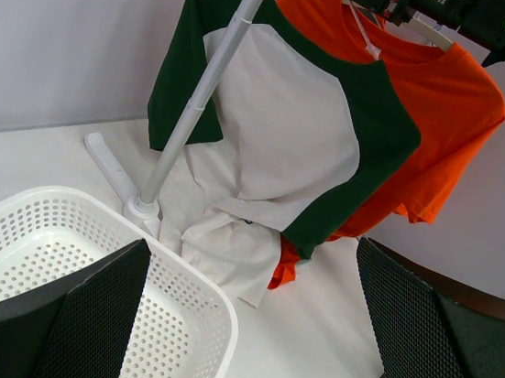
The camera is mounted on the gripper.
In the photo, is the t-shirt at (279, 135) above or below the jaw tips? above
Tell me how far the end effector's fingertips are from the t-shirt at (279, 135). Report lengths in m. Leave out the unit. 0.444
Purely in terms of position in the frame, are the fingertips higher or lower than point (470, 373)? higher
